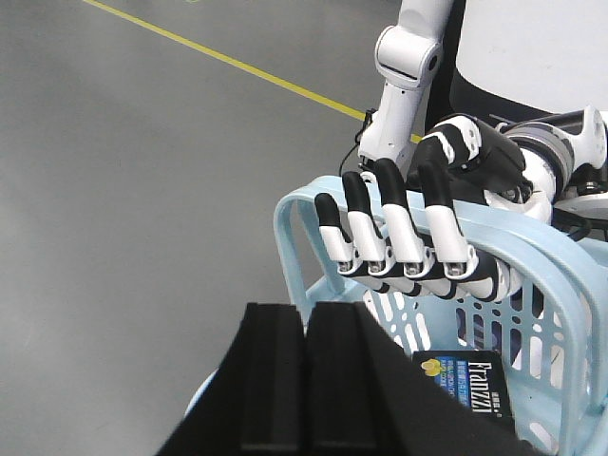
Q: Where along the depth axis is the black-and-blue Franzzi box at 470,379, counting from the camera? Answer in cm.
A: Depth: 42.6 cm.
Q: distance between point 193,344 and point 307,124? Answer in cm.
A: Somewhere around 120.1 cm.
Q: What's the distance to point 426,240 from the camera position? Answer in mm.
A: It's about 252 mm away.
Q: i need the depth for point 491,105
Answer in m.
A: Roughly 0.607 m from the viewpoint.
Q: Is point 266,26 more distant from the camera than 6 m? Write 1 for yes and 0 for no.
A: 0
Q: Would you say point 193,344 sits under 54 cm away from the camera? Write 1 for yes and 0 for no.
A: 0
